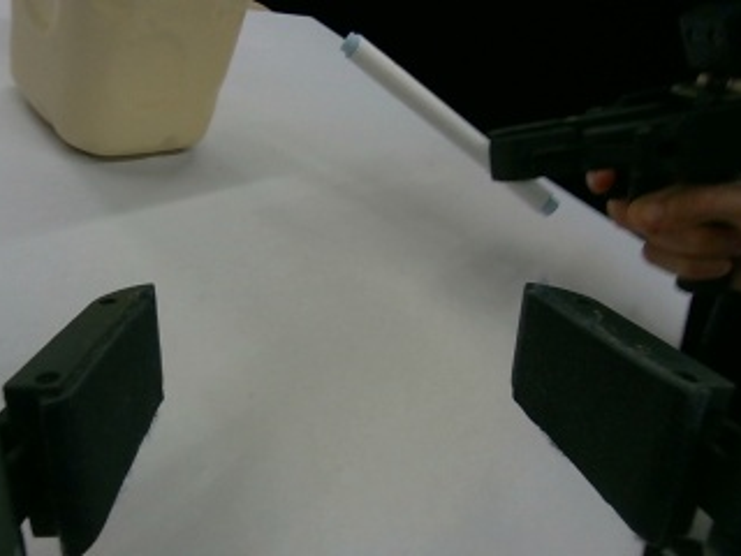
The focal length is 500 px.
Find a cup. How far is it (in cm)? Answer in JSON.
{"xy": [121, 70], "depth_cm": 21.0}
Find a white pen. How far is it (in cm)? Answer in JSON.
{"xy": [438, 114], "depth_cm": 27.4}
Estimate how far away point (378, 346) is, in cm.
23.0
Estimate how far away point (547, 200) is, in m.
0.269
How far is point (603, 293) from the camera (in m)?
0.368
